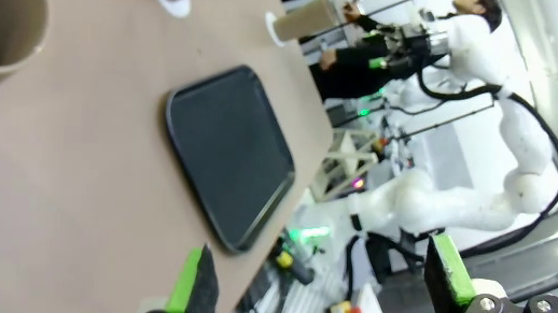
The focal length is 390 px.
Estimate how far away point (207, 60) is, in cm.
66.9
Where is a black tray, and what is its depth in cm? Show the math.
Position in the image: (226, 136)
Edges: (202, 81), (264, 224)
Apparent size = √((264 - 202)² + (224 - 81)²) = 156 px
Actual size ≈ 26.1 cm
Distance from the camera = focal length · actual size / apparent size = 390 · 26.1 / 156 = 65.2 cm
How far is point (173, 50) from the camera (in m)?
0.585
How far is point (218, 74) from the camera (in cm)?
65.9
